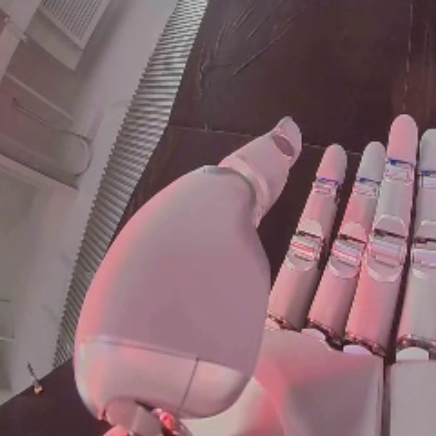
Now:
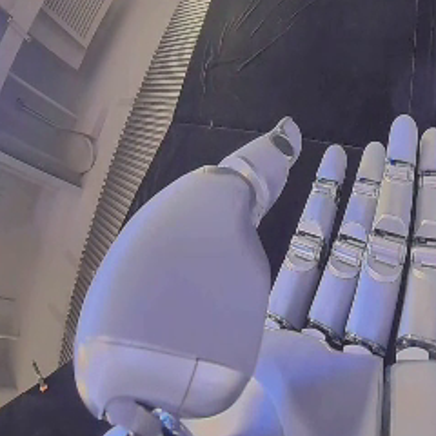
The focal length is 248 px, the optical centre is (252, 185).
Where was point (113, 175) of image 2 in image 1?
[108, 177]
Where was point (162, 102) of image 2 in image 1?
[158, 104]
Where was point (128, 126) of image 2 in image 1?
[123, 128]
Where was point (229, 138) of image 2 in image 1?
[226, 141]
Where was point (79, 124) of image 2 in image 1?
[74, 125]
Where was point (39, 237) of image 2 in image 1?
[33, 238]
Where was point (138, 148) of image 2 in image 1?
[134, 149]
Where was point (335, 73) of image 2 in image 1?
[330, 78]
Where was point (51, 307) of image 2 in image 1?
[46, 309]
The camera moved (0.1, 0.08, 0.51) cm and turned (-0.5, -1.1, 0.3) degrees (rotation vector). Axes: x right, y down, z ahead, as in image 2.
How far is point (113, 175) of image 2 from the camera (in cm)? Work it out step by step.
Match in image 1: (108, 177)
Lens distortion: too large to triangulate
Depth ≈ 153.3 cm
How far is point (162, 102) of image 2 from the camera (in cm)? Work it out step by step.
Match in image 1: (158, 104)
Lens distortion: too large to triangulate
Depth ≈ 137.9 cm
